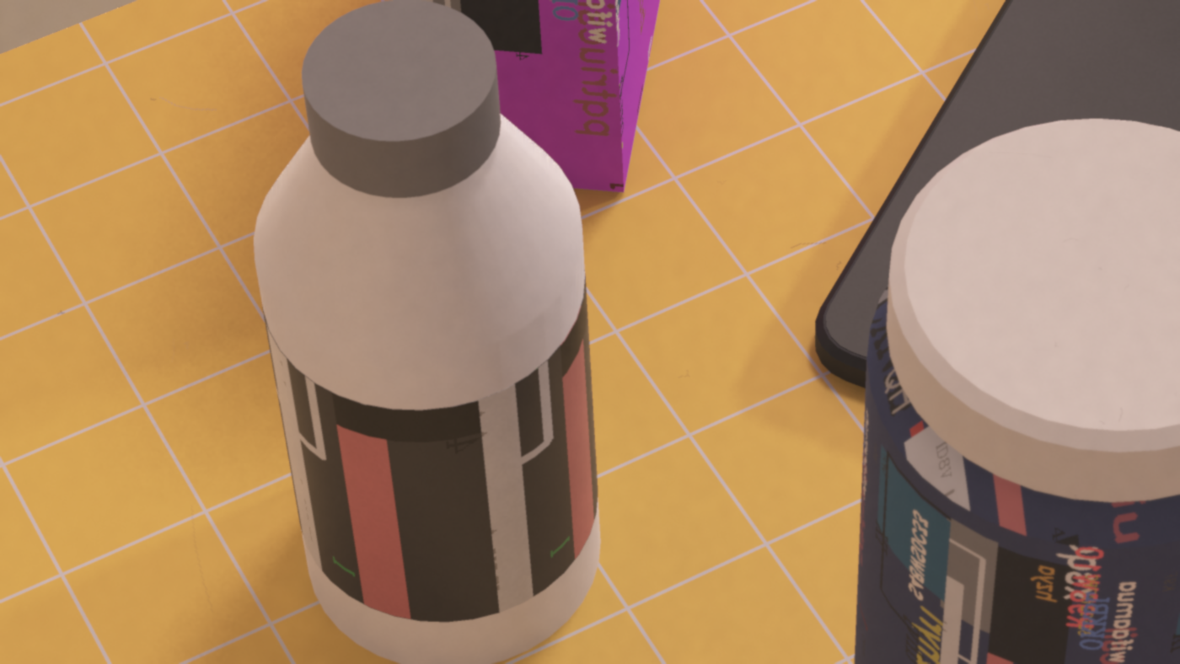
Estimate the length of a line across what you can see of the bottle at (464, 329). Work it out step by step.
Real size ≈ 5.2 cm
Opposite edges: (269, 343), (587, 321)
Apparent size = √((587 − 269)² + (343 − 321)²) = 319 px
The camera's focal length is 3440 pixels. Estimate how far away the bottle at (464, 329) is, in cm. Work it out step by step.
Depth = focal length × real size ÷ apparent size = 3440 × 5.2 ÷ 319 = 56.1 cm
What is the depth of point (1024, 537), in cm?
46.4
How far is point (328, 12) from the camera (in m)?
0.714
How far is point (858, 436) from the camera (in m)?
0.639
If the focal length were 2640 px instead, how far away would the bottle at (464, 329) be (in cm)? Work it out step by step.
Depth = focal length × real size ÷ apparent size = 2640 × 5.2 ÷ 319 = 43.0 cm
